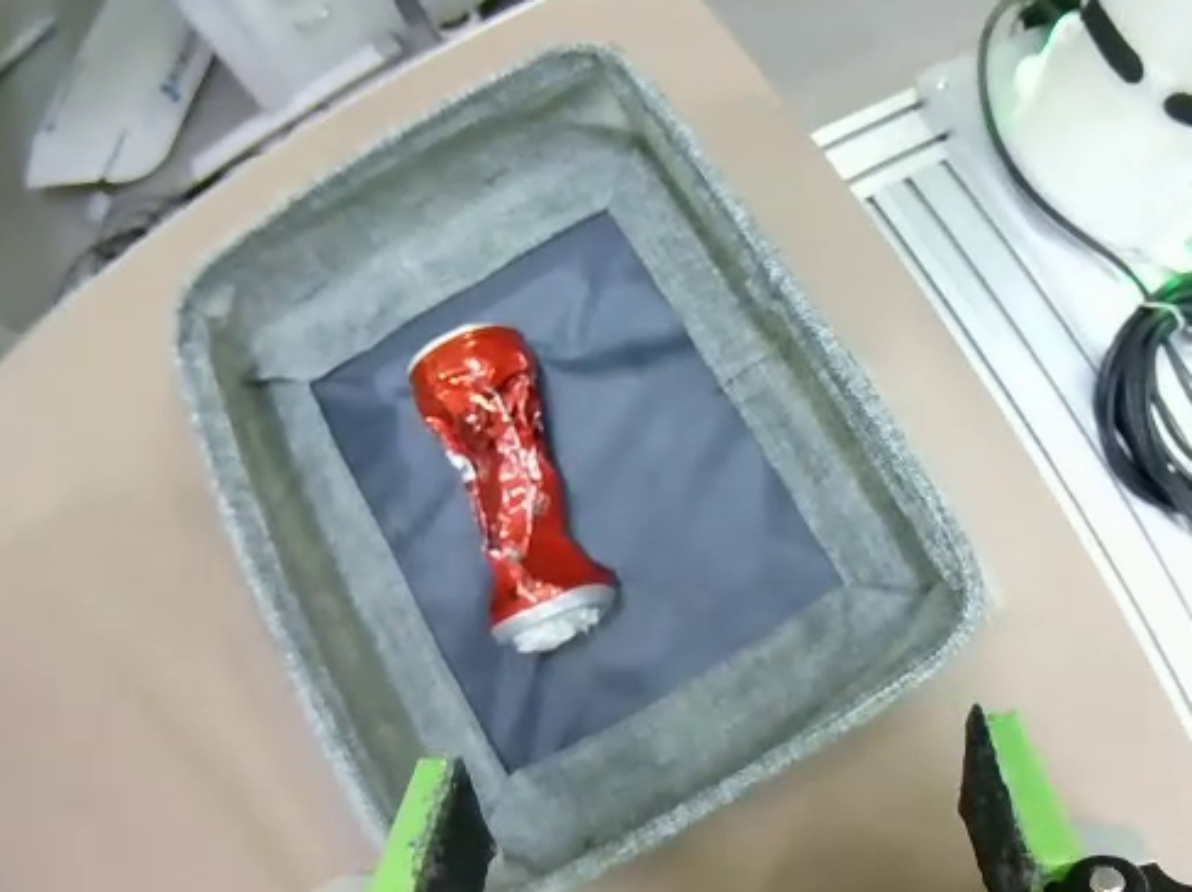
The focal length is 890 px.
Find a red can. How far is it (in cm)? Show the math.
Location: (513, 488)
Edges: (454, 333), (567, 639)
Apparent span = sqrt((567 - 454)**2 + (639 - 333)**2) = 326 px
Actual span ~ 12.7 cm
Distance = focal length * actual span / apparent span = 890 * 12.7 / 326 = 34.7 cm
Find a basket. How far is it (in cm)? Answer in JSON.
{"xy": [791, 393], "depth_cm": 36.9}
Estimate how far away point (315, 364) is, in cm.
38.2
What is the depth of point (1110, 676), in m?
0.35
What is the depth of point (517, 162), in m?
0.38
